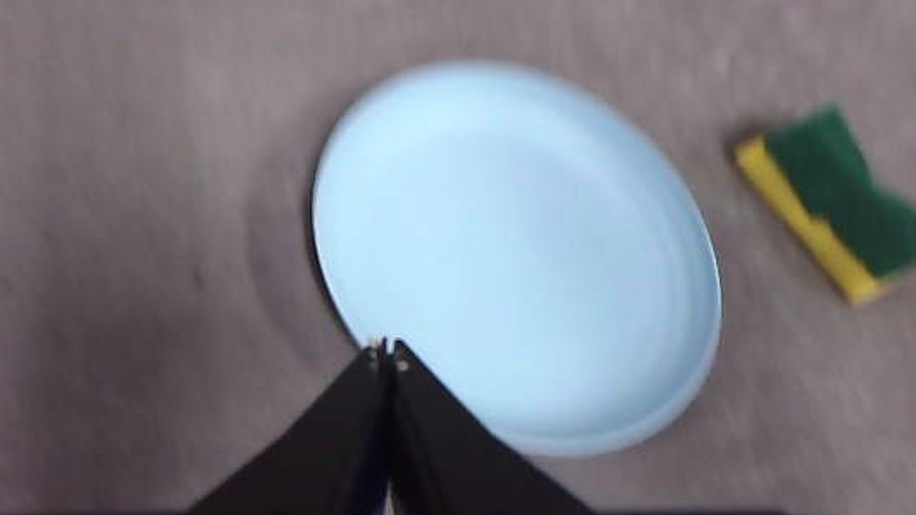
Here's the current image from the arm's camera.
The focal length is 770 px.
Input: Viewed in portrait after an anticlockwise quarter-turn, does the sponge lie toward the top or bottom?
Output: top
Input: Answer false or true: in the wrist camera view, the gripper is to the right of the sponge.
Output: false
